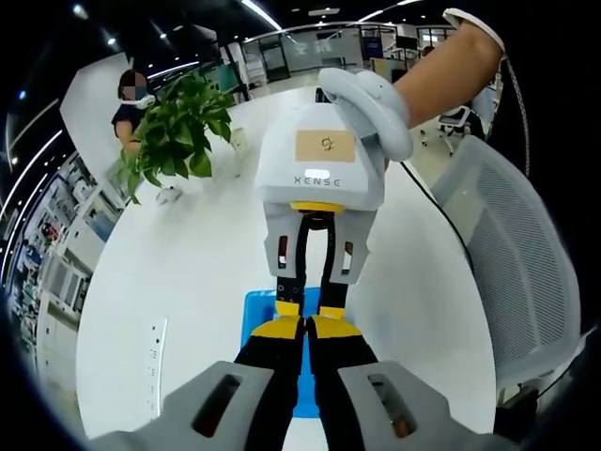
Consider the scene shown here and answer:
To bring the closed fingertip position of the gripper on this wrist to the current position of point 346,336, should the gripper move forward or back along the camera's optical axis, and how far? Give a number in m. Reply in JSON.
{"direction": "back", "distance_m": 0.036}

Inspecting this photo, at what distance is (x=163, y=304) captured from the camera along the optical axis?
31.8cm

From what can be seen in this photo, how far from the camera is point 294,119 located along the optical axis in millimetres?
84

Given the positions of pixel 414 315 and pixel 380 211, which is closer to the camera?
pixel 414 315

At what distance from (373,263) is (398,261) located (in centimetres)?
4.3

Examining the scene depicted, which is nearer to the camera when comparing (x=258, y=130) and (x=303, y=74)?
(x=258, y=130)

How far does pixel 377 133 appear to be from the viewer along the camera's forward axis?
0.272ft

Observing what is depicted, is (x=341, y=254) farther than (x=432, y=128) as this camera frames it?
No

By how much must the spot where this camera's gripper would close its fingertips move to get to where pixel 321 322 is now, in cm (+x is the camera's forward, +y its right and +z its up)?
(-1.4, 0.6, 0.5)

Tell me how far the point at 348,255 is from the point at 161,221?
603 mm

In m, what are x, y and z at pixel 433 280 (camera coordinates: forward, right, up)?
(0.257, 0.202, -0.085)

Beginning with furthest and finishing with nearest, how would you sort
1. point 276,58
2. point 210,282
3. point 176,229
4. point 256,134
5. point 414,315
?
point 276,58, point 256,134, point 176,229, point 210,282, point 414,315

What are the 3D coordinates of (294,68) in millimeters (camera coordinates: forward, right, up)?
(4249, -292, 4425)

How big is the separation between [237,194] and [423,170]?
1626 millimetres

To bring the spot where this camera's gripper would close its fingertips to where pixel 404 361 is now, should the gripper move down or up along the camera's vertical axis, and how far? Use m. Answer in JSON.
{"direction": "down", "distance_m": 0.122}

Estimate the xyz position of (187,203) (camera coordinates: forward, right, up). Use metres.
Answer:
(0.531, -0.361, 0.071)

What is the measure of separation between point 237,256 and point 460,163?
0.483 meters

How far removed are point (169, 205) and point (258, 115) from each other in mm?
708

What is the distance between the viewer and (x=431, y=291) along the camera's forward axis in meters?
0.247

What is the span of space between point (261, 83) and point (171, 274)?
6.059 meters

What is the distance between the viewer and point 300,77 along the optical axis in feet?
14.532

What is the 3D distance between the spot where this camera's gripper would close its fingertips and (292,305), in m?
0.043

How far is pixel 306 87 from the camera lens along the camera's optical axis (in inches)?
49.71

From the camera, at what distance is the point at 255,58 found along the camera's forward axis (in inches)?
153.77

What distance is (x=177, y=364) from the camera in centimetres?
23.4

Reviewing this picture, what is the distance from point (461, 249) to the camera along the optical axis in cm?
27.3

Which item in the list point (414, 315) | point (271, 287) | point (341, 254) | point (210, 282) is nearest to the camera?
point (341, 254)
